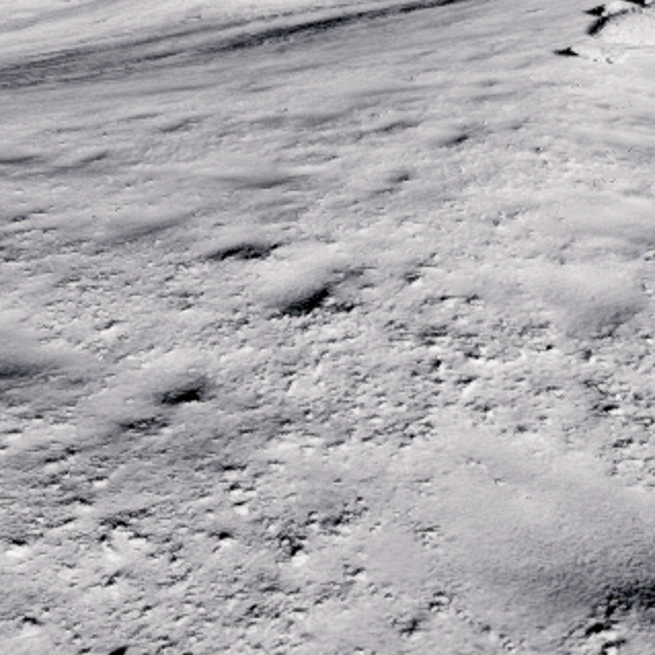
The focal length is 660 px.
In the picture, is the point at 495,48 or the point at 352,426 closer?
the point at 352,426

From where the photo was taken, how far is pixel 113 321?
487 cm

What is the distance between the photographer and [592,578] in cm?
276

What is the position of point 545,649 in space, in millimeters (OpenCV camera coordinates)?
(852, 1262, 2409)

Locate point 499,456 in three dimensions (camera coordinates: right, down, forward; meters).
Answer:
(0.95, 0.72, 3.55)

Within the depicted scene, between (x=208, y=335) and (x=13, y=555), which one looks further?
(x=208, y=335)

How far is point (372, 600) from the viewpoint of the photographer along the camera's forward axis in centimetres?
260

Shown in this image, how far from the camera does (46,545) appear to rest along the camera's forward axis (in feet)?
9.19

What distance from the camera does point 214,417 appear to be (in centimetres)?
382

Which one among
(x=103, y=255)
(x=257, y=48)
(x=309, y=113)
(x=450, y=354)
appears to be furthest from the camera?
(x=257, y=48)

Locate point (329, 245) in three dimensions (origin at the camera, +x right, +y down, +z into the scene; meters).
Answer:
(0.02, -0.66, 5.84)

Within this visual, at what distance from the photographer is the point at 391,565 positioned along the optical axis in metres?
2.79

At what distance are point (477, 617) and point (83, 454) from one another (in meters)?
2.18

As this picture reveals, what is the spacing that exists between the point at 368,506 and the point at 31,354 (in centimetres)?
269

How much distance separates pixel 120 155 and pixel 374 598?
7.68 meters

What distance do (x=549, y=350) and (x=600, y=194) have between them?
3.06 m

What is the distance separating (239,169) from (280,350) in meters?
4.10

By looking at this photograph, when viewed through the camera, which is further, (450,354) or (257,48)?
(257,48)

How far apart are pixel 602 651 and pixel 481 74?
10.2m

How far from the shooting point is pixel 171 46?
92.8ft

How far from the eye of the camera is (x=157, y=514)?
302cm

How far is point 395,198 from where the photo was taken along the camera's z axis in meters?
6.79

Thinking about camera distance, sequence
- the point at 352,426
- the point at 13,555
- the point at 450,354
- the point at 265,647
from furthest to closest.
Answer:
1. the point at 450,354
2. the point at 352,426
3. the point at 13,555
4. the point at 265,647
